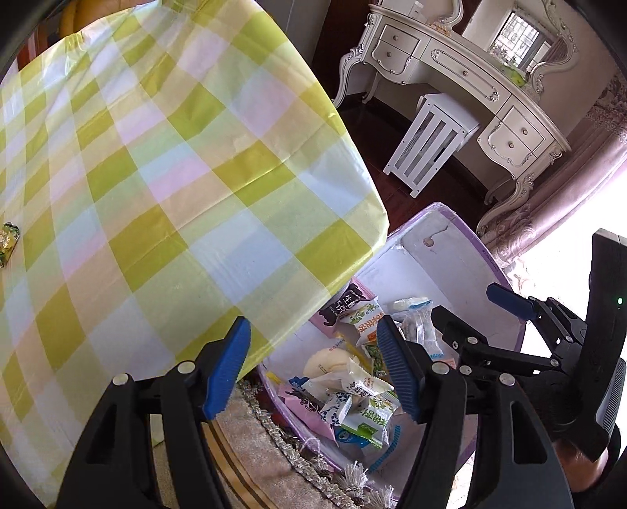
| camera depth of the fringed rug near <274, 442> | 12.7 cm |
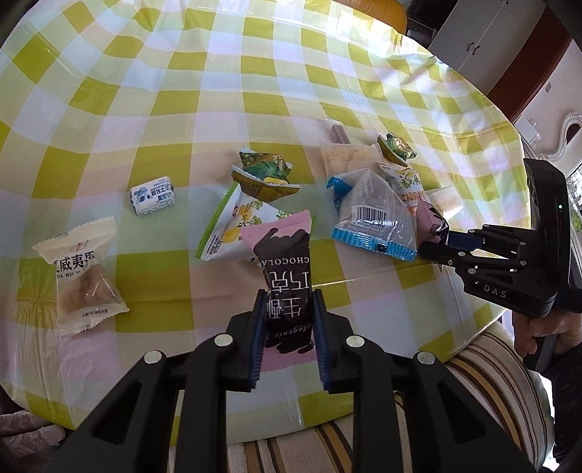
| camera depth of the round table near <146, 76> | 20.9 cm |
